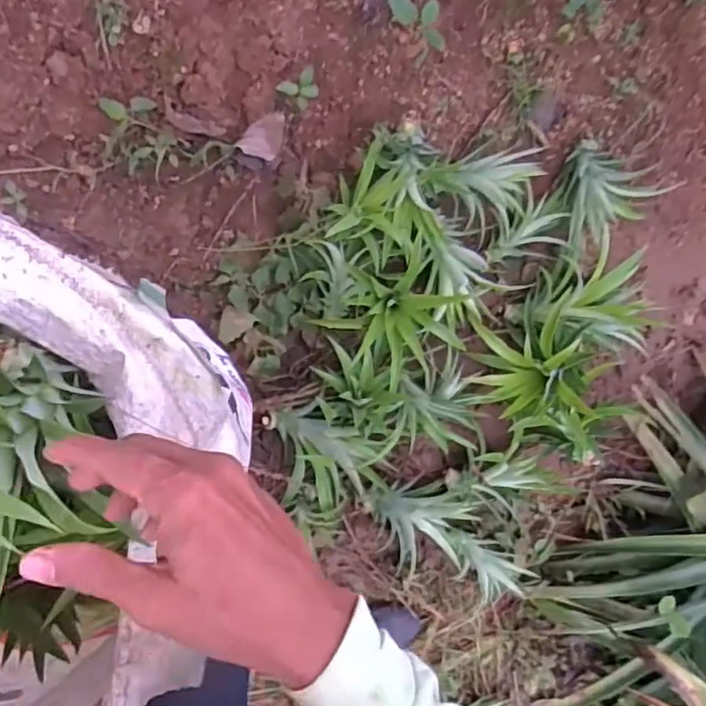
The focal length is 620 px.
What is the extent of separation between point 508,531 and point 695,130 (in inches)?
34.21

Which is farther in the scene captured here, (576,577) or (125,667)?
(576,577)

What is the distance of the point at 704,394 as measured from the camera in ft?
4.173

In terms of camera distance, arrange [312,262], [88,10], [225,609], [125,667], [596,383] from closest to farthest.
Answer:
[225,609] → [125,667] → [88,10] → [312,262] → [596,383]

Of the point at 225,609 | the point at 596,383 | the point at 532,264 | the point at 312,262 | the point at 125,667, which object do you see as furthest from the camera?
the point at 596,383

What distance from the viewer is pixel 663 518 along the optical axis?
46.61 inches

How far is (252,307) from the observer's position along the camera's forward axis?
3.465ft

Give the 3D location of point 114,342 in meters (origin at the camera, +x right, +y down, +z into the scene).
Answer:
(-0.183, -0.008, 0.474)

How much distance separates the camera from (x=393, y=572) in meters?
1.181

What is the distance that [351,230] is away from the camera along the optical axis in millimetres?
992

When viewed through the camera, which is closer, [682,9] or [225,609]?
[225,609]

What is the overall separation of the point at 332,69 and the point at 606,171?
496mm

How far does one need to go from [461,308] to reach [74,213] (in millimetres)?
681

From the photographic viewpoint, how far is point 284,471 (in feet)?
3.742

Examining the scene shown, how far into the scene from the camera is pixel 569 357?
3.562 ft

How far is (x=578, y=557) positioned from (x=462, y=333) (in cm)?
50.8

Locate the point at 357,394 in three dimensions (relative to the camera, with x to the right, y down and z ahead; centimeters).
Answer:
(0.7, 7.0, 102.7)

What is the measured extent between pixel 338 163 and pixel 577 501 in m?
0.811

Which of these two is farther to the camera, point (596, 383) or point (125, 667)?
point (596, 383)

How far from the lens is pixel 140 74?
0.893m

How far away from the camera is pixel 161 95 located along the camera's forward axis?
90.1 cm

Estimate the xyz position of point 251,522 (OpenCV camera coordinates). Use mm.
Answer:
(-49, 81, 297)

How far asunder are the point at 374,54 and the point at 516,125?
294mm
